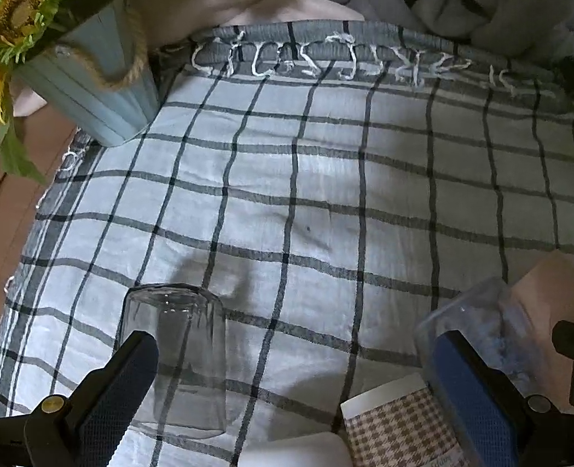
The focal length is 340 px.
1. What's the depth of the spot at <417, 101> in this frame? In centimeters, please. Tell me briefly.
The distance from the camera to the spot at <417, 101> is 30.6 centimeters.
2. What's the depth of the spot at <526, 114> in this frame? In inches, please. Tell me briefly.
The depth of the spot at <526, 114> is 11.0 inches.
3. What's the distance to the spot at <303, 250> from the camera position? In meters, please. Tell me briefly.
Measured from the camera, the spot at <303, 250> is 0.252 meters away.
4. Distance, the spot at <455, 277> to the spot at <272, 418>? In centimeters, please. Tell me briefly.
The Euclidean distance from the spot at <455, 277> to the spot at <272, 418> measures 16.4 centimeters.
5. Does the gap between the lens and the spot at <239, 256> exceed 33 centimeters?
No
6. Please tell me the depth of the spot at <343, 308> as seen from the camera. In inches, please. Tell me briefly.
Seen from the camera, the spot at <343, 308> lies at a depth of 8.9 inches.
